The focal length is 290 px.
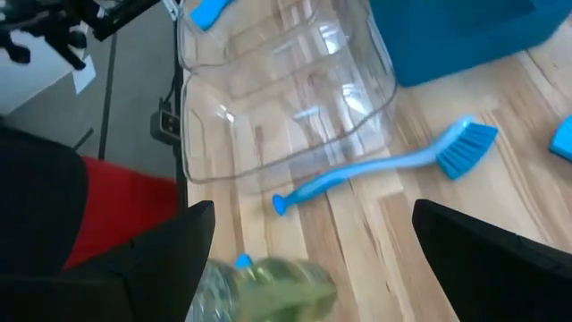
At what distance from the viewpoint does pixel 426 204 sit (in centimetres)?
9.8

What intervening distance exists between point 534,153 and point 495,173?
0.041 meters

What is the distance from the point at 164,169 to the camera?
1.630m

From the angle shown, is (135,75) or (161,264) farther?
(135,75)

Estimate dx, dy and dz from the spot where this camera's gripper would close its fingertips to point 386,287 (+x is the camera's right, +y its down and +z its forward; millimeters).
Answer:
(91, 117, 197)

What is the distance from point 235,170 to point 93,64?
106.88 inches

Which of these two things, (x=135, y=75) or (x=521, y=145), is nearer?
(x=521, y=145)

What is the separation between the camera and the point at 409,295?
29.5 centimetres

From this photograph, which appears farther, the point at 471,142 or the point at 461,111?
the point at 461,111

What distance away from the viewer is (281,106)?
0.449 metres

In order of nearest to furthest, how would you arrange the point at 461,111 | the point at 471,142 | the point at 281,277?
the point at 281,277 → the point at 471,142 → the point at 461,111

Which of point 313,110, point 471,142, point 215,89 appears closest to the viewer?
point 471,142

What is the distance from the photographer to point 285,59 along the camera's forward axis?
1.571 feet

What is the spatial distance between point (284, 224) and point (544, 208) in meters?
0.275

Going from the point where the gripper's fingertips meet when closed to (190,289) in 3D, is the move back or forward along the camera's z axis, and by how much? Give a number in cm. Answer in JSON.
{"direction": "back", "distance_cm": 2.3}

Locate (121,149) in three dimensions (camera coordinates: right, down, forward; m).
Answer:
(-1.104, -0.070, 1.864)

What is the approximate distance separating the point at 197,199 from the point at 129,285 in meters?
0.419

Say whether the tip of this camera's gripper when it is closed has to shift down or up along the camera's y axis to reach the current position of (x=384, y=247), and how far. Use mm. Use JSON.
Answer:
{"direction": "down", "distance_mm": 78}

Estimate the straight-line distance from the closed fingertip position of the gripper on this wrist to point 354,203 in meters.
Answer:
0.251

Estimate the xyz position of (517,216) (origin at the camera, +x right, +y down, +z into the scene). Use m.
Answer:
(0.220, 0.054, 0.278)

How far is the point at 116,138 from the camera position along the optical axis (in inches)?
76.01

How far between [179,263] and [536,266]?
84 mm

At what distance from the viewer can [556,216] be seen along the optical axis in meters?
0.266

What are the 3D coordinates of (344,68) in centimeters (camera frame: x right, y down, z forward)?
(7.8, -13.5, 42.2)

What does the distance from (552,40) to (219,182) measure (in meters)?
0.455

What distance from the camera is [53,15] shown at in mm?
574

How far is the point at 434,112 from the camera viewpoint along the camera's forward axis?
34.5 cm
